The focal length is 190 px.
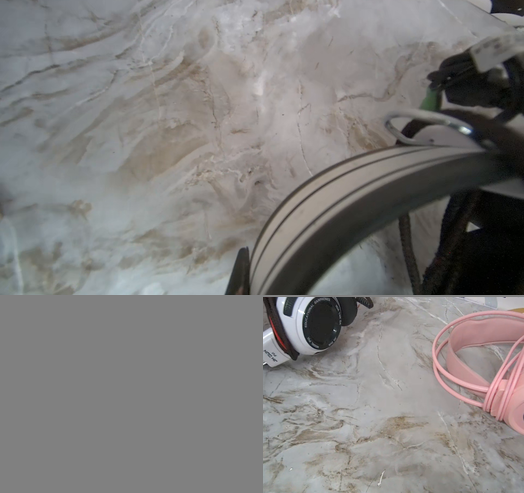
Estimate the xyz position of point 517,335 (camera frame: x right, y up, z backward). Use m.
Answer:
(0.191, 0.084, -0.318)

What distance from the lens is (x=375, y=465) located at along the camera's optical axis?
23.0 cm

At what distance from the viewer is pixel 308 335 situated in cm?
26.2

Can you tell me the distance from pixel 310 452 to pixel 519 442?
270 mm

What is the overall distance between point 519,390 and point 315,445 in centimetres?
24.6

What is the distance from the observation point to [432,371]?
1.057 ft

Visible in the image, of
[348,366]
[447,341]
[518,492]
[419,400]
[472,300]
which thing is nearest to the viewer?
[518,492]

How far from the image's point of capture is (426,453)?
0.24m

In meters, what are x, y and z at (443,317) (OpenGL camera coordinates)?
(0.098, 0.140, -0.408)

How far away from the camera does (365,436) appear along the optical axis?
0.827ft

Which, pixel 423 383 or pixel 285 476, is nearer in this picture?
pixel 285 476

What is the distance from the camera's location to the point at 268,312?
0.26 metres

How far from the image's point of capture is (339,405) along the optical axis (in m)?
0.28

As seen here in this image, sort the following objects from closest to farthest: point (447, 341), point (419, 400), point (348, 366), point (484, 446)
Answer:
1. point (484, 446)
2. point (419, 400)
3. point (348, 366)
4. point (447, 341)

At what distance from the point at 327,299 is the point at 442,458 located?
241mm

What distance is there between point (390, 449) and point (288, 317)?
0.656 ft

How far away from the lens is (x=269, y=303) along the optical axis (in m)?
0.26

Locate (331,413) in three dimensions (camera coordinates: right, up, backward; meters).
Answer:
(-0.088, -0.026, -0.272)

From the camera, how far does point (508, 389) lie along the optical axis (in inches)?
8.60

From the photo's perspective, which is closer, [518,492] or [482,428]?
[518,492]

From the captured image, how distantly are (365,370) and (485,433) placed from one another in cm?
19.8

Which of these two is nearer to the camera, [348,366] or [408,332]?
[348,366]

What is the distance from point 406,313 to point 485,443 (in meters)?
0.28
